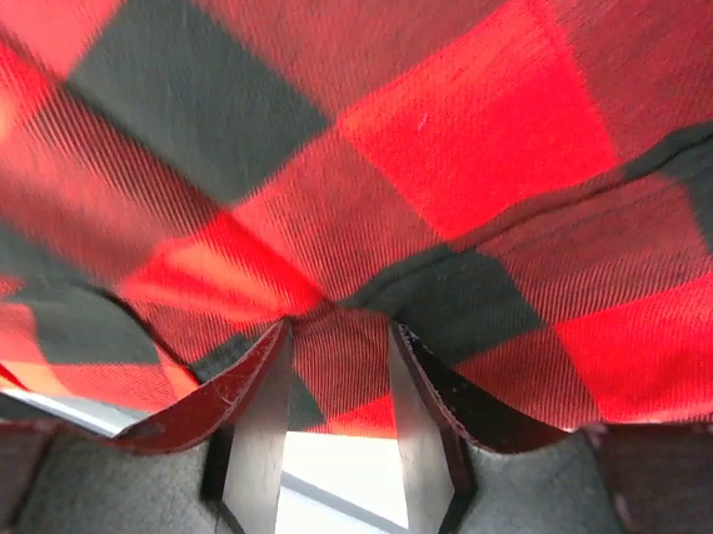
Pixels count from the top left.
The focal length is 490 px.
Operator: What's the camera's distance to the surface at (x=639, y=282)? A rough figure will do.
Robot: Depth: 4 in.
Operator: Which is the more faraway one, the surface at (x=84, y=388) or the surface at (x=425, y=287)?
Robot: It's the surface at (x=84, y=388).
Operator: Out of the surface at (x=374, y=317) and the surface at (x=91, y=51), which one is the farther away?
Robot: The surface at (x=374, y=317) is further.
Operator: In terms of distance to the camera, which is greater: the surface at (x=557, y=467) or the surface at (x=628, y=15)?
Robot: The more distant is the surface at (x=628, y=15).
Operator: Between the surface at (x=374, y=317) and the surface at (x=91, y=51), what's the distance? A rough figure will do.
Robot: Looks like 4 in.
